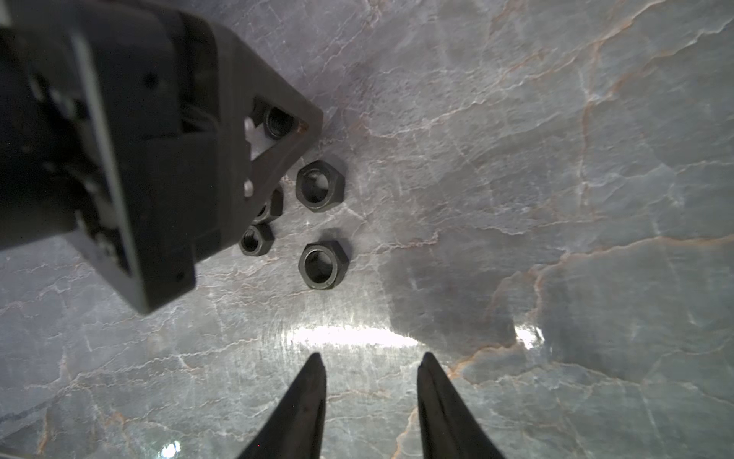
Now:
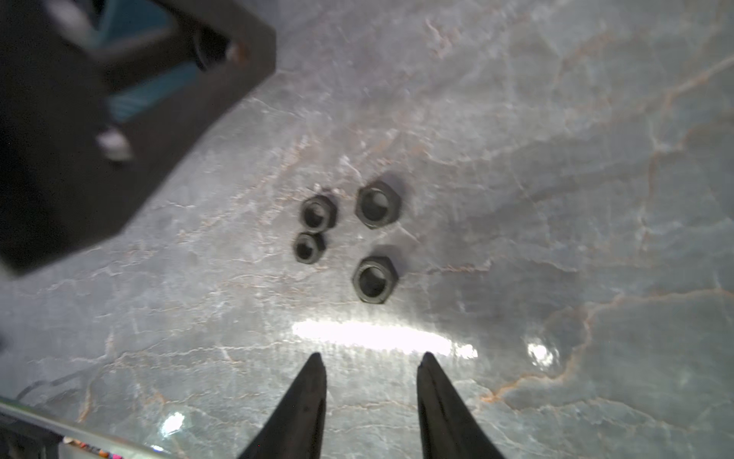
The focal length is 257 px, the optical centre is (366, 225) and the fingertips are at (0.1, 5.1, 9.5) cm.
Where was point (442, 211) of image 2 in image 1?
[387, 187]
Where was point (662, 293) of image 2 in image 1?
[606, 247]
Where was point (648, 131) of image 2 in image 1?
[579, 82]
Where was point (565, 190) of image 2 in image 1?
[504, 152]
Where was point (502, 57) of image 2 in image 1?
[432, 21]
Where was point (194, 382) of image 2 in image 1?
[153, 396]
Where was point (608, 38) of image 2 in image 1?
out of view
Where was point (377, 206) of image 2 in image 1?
[320, 189]
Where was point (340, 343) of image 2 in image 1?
[297, 336]
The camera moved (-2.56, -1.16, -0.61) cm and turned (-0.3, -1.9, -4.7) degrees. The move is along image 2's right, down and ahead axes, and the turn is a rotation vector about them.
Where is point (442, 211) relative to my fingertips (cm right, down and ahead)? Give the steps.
Same point in image 1: (387, 187)
Lens distortion: small
Without the rotation = (387, 187) rotated by (0.3, 1.9, 4.7) degrees = (399, 188)
Disparity in x = 399 − 442 = -43 px
Pixels from centre = 399 − 366 = 33 px
Depth = (focal length × move right − pixels from centre × move ahead) / disparity = (257 × (-2.56) − 33 × (-0.61)) / (-43) = (-657.92 − (-20.13)) / (-43) = -637.79 / (-43) = 14.8 cm
Right of the camera = (x − centre x) × depth / focal length = (442 − 366) × 14.8 / 257 = 4.4 cm
Down from the camera = (y − centre y) × depth / focal length = (211 − 225) × 14.8 / 257 = -0.8 cm
From the fingertips = (right, down, depth) − fingertips = (4.4, -0.8, 14.8) − (0.1, 5.1, 9.5) = (4.3, -5.9, 5.3) cm
Would the fingertips close on that exact spot? no
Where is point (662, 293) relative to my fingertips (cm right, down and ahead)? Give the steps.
Same point in image 1: (606, 247)
Lens distortion: small
Without the rotation = (606, 247) rotated by (0.3, 1.9, 4.7) degrees = (620, 267)
Disparity in x = 620 − 662 = -42 px
Pixels from centre = 620 − 366 = 254 px
Depth = (focal length × move right − pixels from centre × move ahead) / disparity = (257 × (-2.56) − 254 × (-0.61)) / (-42) = (-657.92 − (-154.94)) / (-42) = -502.98 / (-42) = 12.0 cm
Right of the camera ≈ 13.8 cm
Down from the camera ≈ 3.0 cm
From the fingertips = (right, down, depth) − fingertips = (13.8, 3.0, 12.0) − (0.1, 5.1, 9.5) = (13.7, -2.1, 2.5) cm
Would the fingertips close on that exact spot? no
